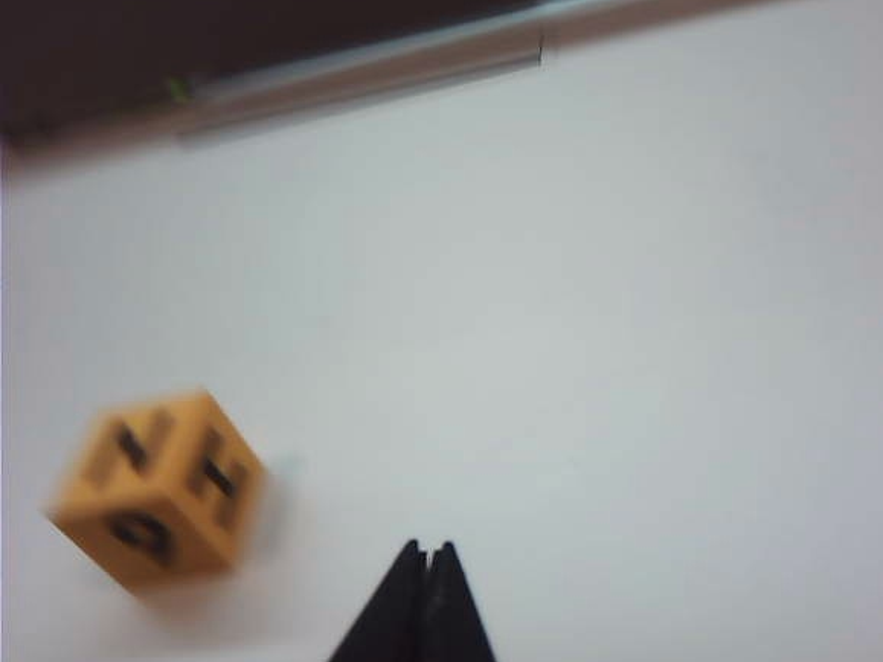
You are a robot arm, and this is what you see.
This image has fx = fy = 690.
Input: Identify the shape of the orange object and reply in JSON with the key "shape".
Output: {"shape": "cube"}
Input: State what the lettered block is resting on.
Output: The lettered block is resting on a plain white surface.
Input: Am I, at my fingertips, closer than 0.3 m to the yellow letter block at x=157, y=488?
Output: Yes.
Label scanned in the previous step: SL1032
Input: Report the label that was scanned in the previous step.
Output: The label scanned in the previous step was SL1032.
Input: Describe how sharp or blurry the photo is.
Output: The photo is blurry, with visible motion blur on the block and along the top edge.
